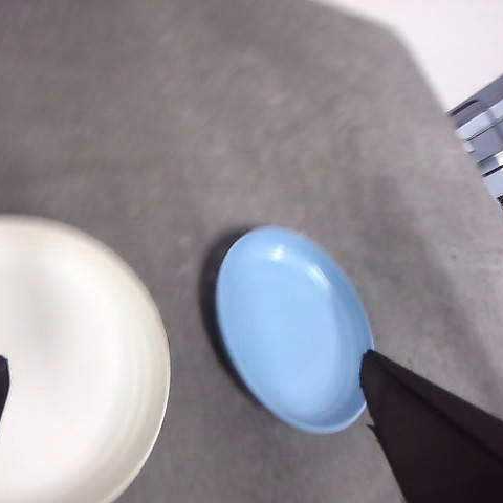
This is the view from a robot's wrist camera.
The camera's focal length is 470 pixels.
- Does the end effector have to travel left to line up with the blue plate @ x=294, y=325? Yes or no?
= No
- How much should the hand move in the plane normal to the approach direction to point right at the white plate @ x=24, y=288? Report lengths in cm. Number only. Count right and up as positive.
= -11.9, -7.5
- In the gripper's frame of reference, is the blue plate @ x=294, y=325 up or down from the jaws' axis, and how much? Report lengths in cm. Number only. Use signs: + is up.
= -16.4
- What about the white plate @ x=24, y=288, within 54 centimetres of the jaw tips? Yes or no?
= Yes
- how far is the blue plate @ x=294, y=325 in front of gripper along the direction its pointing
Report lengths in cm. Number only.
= 31.5
